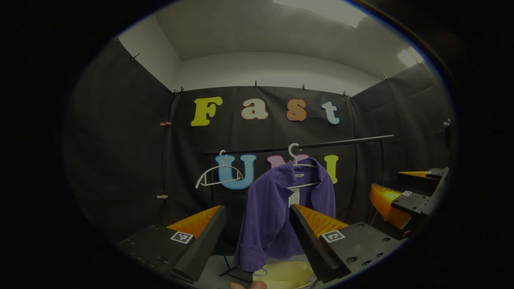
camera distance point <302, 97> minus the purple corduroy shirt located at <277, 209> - 30 inches
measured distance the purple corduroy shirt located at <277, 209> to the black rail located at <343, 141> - 14 inches
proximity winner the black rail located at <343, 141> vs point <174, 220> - The black rail located at <343, 141>
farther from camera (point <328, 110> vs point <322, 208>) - Point <328, 110>
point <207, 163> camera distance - 39 inches
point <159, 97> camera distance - 34 inches
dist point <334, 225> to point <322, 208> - 19 inches
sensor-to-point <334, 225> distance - 3 inches
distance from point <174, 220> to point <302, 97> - 72 inches
